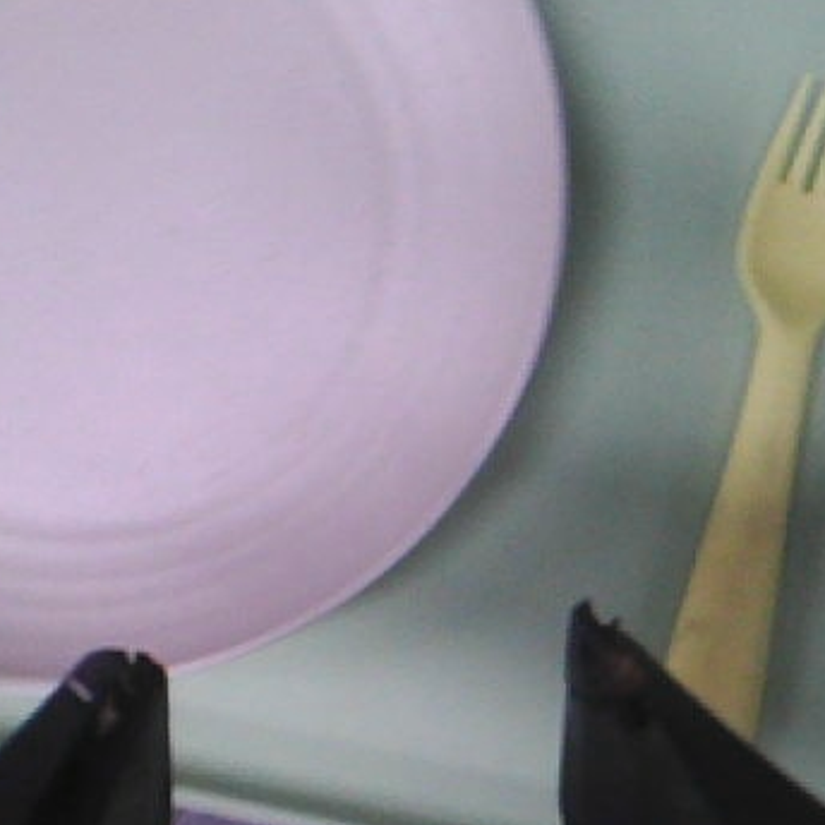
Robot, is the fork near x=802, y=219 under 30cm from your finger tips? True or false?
true
